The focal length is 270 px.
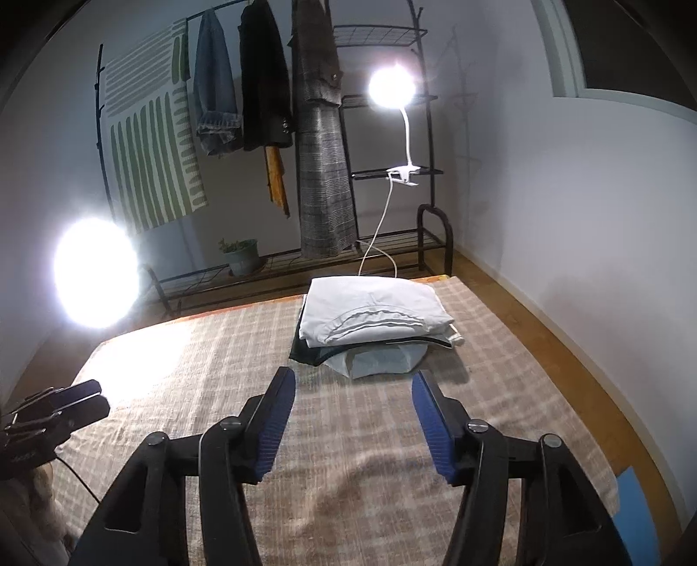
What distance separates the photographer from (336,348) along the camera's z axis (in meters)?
0.425

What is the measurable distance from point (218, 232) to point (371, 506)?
62.53 inches

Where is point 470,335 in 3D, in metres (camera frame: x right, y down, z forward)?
(0.219, 0.060, 0.450)

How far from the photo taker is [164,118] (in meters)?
0.654

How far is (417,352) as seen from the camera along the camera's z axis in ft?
1.362

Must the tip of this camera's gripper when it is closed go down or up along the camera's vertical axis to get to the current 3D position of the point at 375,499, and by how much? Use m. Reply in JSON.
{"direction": "down", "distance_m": 0.176}

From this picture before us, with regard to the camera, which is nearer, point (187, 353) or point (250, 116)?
point (187, 353)

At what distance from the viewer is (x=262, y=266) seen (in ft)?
3.524

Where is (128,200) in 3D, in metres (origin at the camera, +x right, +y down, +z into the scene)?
(-0.915, -0.423, 0.779)

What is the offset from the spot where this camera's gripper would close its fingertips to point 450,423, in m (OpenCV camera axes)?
(0.032, 0.004, -0.051)

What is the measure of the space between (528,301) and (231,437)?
1.263 m

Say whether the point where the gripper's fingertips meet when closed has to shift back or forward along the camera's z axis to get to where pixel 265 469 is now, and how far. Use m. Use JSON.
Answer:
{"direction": "back", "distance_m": 0.061}

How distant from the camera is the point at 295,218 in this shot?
1469 mm

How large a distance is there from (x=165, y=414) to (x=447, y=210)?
1.778 metres

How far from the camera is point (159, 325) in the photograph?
0.592m

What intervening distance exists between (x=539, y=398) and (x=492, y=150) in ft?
4.049

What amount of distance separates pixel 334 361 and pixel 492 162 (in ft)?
4.134

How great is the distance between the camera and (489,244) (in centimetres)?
128.9

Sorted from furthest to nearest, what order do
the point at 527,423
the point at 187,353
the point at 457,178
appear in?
the point at 457,178, the point at 187,353, the point at 527,423

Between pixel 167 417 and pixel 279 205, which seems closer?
pixel 167 417

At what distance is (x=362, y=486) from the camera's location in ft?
0.817

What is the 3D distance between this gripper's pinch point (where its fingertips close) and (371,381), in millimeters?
276

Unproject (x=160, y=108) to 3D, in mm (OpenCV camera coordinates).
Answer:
(-715, -734, 627)

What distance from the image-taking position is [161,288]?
1127 millimetres

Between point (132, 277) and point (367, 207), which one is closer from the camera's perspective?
point (132, 277)

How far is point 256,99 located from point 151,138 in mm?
515

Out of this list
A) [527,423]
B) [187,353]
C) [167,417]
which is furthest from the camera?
[187,353]
